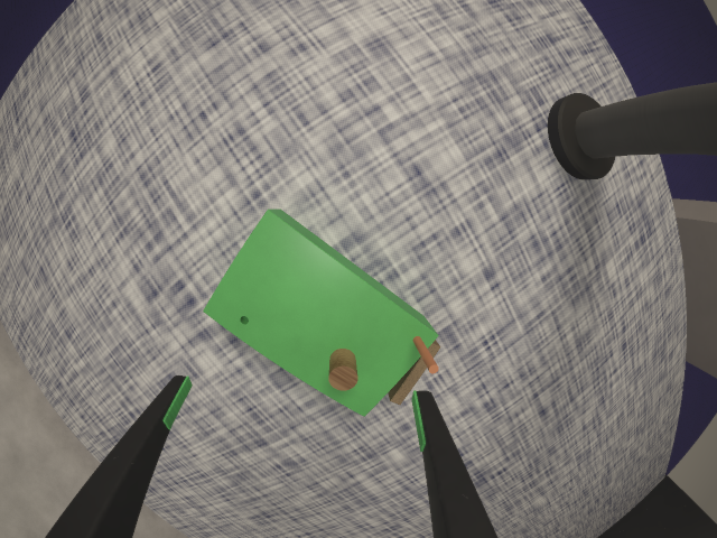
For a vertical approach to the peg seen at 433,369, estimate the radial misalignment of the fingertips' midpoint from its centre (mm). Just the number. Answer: 79
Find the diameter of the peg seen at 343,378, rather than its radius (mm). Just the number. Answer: 20
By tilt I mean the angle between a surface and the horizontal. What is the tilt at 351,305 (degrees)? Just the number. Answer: 0
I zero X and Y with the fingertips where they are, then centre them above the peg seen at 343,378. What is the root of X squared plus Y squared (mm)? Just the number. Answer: 42
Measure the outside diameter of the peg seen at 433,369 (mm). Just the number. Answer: 6
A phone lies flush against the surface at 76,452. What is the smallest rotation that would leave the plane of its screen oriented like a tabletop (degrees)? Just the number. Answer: 90
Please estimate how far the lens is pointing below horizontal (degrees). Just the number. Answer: 78
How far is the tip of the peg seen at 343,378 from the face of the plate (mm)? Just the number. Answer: 27
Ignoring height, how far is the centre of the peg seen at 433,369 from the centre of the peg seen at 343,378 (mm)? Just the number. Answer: 57
